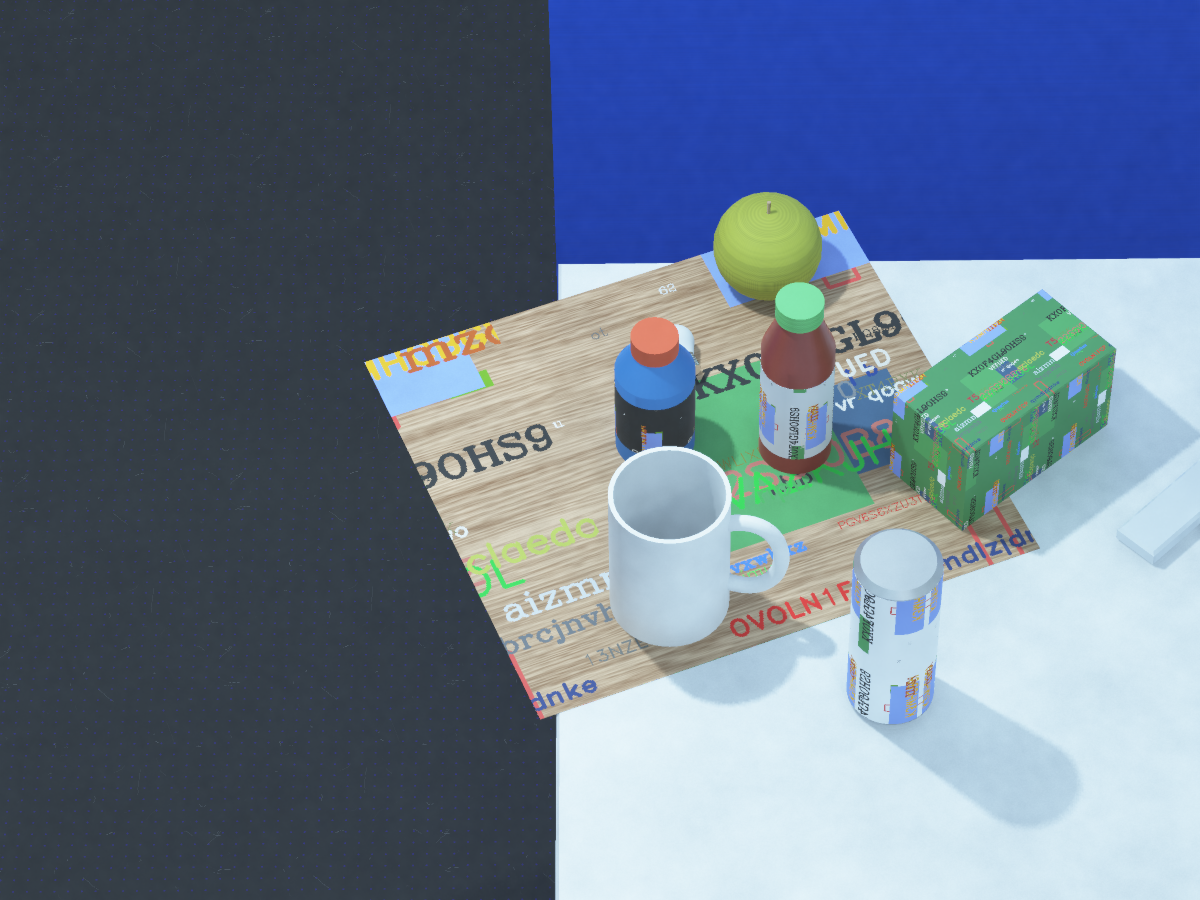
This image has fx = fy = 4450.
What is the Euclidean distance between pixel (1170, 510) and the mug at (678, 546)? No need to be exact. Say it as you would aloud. thirty-three centimetres
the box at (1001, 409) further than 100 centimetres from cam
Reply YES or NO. YES
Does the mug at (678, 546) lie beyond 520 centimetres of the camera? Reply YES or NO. NO
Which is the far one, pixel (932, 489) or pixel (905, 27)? pixel (905, 27)
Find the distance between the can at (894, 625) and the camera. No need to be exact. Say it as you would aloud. two hundred sixty-one centimetres
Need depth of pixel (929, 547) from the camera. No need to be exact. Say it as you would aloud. two hundred sixty-one centimetres
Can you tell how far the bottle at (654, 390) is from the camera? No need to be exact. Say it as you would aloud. two hundred seventy-six centimetres
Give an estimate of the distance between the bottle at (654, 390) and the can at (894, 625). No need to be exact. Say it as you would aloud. twenty-five centimetres
